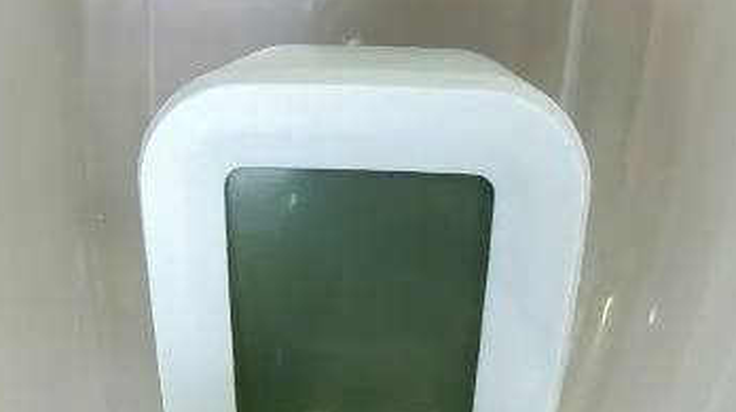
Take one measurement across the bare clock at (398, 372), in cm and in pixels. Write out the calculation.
True size ≈ 6.1 cm
Opposite edges: (160, 363), (559, 379)
Apparent size = √((559 − 160)² + (379 − 363)²) = 399 px
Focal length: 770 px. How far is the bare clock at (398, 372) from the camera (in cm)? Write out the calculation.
Depth = focal length × true size ÷ apparent size = 770 × 6.1 ÷ 399 = 11.8 cm
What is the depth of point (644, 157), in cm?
19.7
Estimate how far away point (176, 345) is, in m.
0.115
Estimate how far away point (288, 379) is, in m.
0.116
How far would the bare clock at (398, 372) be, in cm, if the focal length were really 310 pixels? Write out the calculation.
Depth = focal length × true size ÷ apparent size = 310 × 6.1 ÷ 399 = 4.7 cm
